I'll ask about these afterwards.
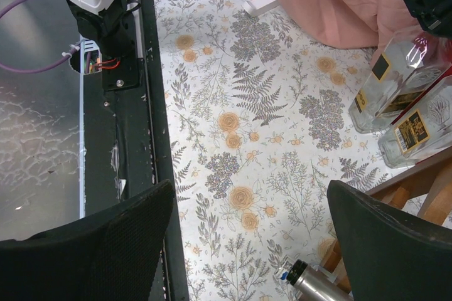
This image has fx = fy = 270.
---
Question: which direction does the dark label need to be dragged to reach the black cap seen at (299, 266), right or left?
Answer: left

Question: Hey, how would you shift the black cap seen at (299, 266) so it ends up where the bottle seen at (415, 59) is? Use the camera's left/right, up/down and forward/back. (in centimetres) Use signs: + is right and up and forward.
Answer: [+15.5, +24.3, +4.4]

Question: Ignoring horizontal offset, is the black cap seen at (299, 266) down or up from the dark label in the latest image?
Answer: down

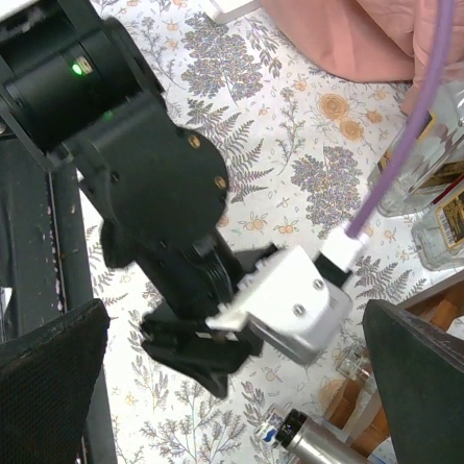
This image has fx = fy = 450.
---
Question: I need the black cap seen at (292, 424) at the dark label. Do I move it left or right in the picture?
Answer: right

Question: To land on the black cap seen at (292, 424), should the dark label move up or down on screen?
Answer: down

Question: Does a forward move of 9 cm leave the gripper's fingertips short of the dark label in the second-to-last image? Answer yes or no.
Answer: Yes.

